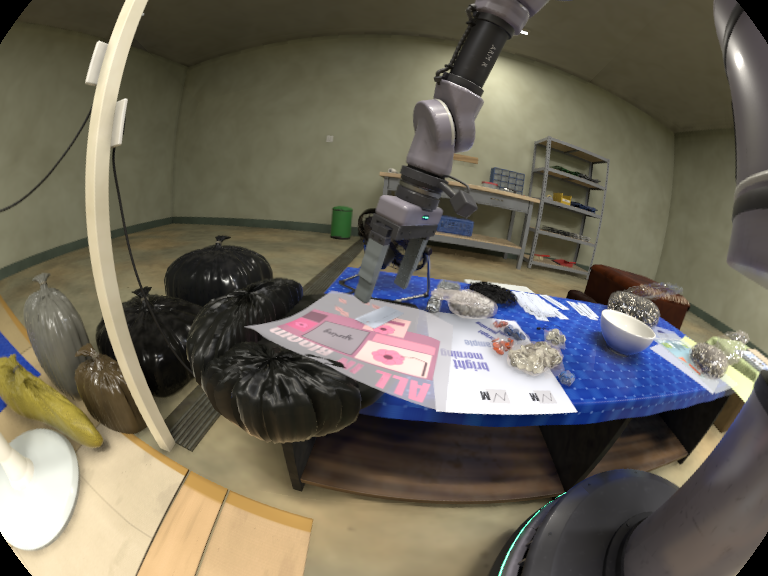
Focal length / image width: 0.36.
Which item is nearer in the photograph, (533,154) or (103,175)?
(103,175)

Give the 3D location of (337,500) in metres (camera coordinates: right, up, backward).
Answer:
(-0.099, -0.454, -0.458)

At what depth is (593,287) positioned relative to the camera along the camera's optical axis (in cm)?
118.4

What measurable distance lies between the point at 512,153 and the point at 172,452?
152.06 inches

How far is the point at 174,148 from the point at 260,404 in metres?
5.173

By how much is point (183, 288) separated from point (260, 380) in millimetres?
1051

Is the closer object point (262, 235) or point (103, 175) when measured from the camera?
point (103, 175)

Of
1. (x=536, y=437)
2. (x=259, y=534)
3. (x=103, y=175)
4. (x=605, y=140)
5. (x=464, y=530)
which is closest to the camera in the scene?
(x=103, y=175)

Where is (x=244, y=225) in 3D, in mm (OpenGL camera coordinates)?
(-2028, 909, -3566)

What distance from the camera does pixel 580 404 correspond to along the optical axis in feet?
1.005

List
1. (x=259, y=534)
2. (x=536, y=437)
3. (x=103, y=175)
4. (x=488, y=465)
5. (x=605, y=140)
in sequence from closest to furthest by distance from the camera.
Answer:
(x=103, y=175) → (x=259, y=534) → (x=488, y=465) → (x=536, y=437) → (x=605, y=140)

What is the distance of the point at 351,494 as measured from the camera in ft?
1.567

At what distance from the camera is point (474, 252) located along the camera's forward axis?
336.1 centimetres

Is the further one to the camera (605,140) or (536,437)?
(605,140)

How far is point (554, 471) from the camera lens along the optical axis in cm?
47.3

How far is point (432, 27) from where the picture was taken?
221.5 cm

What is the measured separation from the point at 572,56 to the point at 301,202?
13.420 feet

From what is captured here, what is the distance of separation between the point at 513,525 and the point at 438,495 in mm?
204

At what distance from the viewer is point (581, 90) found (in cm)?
239.4

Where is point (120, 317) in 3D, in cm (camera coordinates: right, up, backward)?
(-49.2, -5.5, -34.2)

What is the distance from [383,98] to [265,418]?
3607 mm

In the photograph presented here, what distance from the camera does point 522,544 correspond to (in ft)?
0.709

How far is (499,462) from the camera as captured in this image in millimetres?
520
